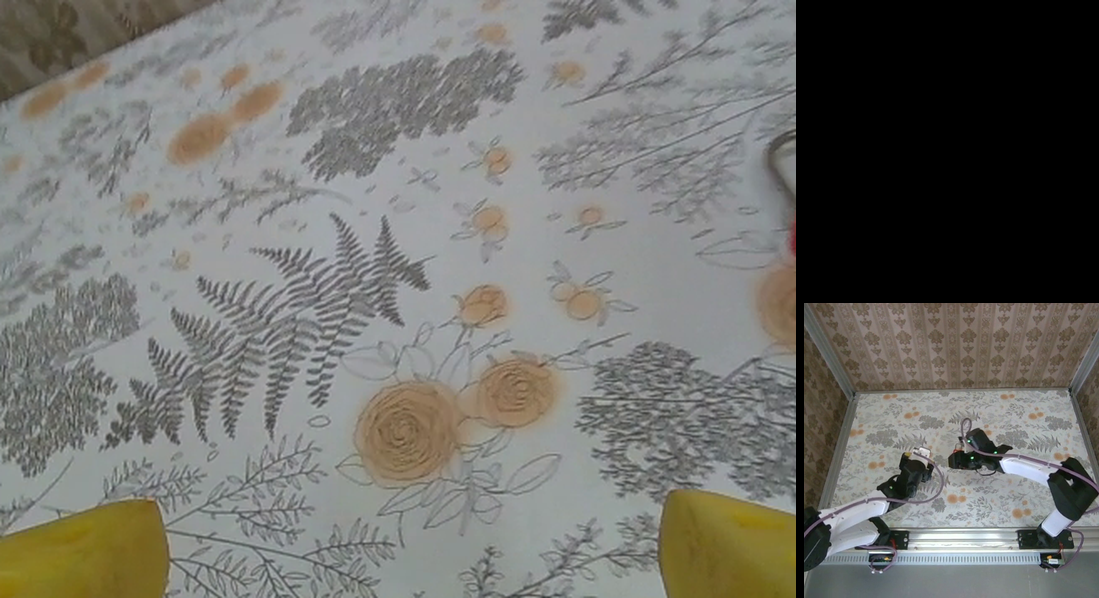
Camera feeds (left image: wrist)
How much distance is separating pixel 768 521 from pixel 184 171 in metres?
0.35

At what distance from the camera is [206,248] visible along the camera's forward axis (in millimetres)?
329

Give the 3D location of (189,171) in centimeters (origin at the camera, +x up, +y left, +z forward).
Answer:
(7.3, 11.9, 37.1)

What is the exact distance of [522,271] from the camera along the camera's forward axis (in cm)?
26.0

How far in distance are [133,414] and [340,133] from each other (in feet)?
0.57

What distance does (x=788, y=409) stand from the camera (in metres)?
0.20

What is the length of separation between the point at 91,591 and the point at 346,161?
27.7cm

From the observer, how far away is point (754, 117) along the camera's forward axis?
0.871 ft

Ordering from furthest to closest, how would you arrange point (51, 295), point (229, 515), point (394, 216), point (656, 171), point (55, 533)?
point (51, 295)
point (394, 216)
point (656, 171)
point (229, 515)
point (55, 533)

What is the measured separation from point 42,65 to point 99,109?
5.24 inches

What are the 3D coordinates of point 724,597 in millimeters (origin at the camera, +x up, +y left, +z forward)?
(-34, -38, 75)

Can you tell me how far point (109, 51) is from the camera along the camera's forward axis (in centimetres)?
53.1

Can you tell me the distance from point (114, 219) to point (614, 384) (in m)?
0.29

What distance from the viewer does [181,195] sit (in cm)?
36.1

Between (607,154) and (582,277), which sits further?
(607,154)

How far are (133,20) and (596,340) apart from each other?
466mm

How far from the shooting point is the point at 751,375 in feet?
0.69

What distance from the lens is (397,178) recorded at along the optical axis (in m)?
0.31

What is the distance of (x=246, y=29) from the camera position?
1.449 ft

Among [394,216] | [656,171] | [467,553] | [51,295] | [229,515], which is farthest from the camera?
[51,295]

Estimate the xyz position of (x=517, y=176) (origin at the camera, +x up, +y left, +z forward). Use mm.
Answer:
(54, -53, 289)

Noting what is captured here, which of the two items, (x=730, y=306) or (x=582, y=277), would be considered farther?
(x=582, y=277)

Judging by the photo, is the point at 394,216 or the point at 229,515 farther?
the point at 394,216
